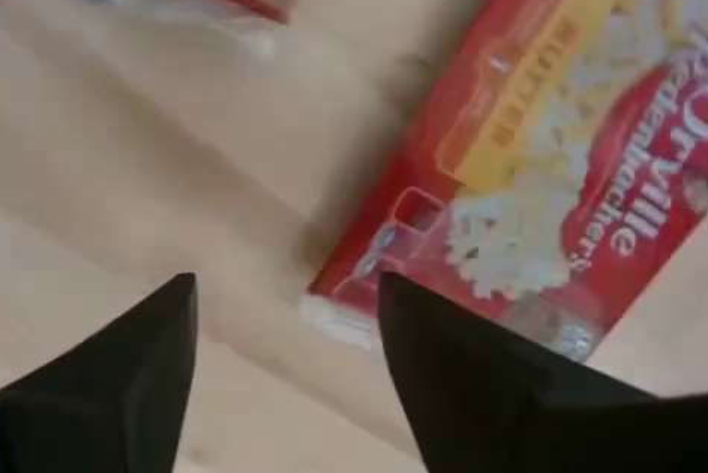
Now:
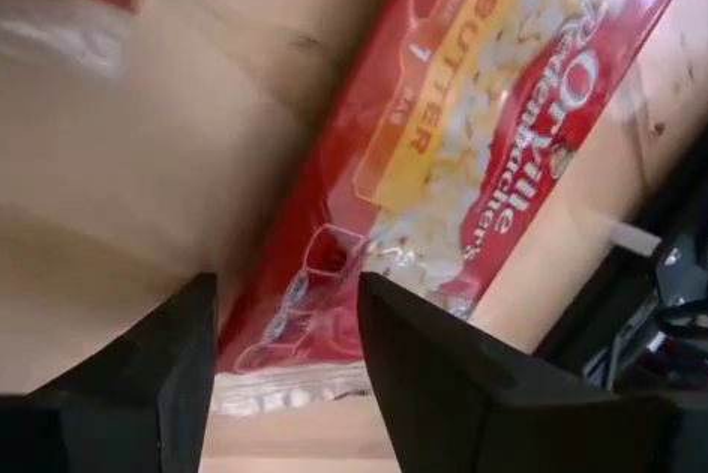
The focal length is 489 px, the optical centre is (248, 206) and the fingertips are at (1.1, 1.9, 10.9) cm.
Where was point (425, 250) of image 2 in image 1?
[517, 240]
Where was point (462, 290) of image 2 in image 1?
[577, 306]
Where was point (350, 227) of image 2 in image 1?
[433, 194]
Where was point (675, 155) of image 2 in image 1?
out of view
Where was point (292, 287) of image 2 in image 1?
[380, 233]
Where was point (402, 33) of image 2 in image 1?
[480, 48]
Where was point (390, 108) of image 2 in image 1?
[470, 105]
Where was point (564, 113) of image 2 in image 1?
[694, 141]
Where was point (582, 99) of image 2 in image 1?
out of view
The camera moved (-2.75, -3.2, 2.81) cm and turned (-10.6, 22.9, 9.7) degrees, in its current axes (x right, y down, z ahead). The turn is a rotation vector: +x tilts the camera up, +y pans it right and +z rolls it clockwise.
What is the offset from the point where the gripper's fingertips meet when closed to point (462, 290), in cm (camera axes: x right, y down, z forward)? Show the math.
Same point in image 1: (577, 306)
Lens distortion: small
With the camera's turn undone = (577, 306) rotated by (10.6, -22.9, -9.7) degrees = (344, 173)
Shift in x = 344 - 462 = -118 px
Pixels from centre = 344 - 248 = 96 px
Depth = (focal length × move right - pixels from centre × move ahead) / shift = (489 × (-2.75) - 96 × 2.81) / (-118) = (-1344.75 - 269.76) / (-118) = -1614.51 / (-118) = 13.7 cm
Right of the camera = (x - centre x) × depth / focal length = (462 - 248) × 13.7 / 489 = 6.0 cm
Down from the camera = (y - centre y) × depth / focal length = (290 - 206) × 13.7 / 489 = 2.4 cm
Offset = (right, down, depth) - fingertips = (6.0, 2.4, 13.7) - (1.1, 1.9, 10.9) = (4.9, 0.5, 2.8) cm
Between the fingers? no
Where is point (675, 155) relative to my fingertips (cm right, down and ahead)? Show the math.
Same point in image 1: out of view, so can't triangulate
Depth by eye ≈ 24.3 cm
Right of the camera ≈ 21.6 cm
Down from the camera ≈ -2.6 cm
Offset = (right, down, depth) - fingertips = (21.6, -2.6, 24.3) - (1.1, 1.9, 10.9) = (20.5, -4.5, 13.4) cm
Between the fingers? no
